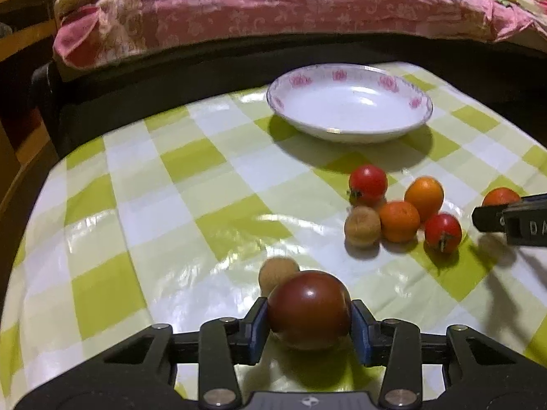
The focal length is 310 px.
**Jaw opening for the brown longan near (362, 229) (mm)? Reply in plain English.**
Edge to edge, the brown longan near (362, 229) spans 24 mm.

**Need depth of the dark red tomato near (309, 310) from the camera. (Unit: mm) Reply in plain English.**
In this image, the depth of the dark red tomato near (309, 310) is roughly 125 mm.

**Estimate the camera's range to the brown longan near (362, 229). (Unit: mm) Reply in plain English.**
By my estimate, the brown longan near (362, 229) is 196 mm from the camera.

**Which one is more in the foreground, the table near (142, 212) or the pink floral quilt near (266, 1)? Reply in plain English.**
In the comparison between the table near (142, 212) and the pink floral quilt near (266, 1), the closer to the camera is the table.

